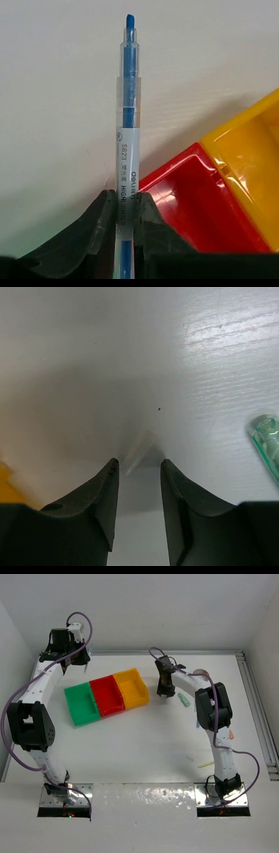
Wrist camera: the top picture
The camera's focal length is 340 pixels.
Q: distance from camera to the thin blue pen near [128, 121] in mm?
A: 141
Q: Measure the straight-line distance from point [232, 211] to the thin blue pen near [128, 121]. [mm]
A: 190
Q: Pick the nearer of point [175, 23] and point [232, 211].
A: point [232, 211]
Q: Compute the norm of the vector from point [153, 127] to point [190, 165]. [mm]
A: 80
